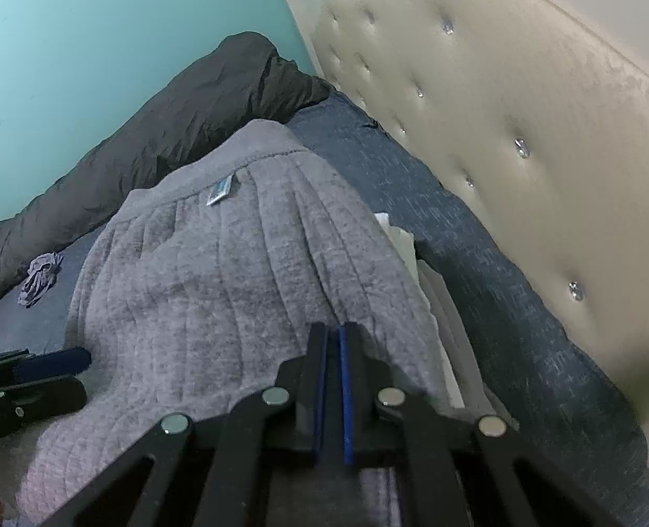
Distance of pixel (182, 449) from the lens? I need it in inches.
2.3
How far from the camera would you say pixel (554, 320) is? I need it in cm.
25.1
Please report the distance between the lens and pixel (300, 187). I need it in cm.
17.4
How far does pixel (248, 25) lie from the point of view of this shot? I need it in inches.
33.3
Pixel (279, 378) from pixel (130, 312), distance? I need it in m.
0.115
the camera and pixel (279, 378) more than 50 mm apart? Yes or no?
yes
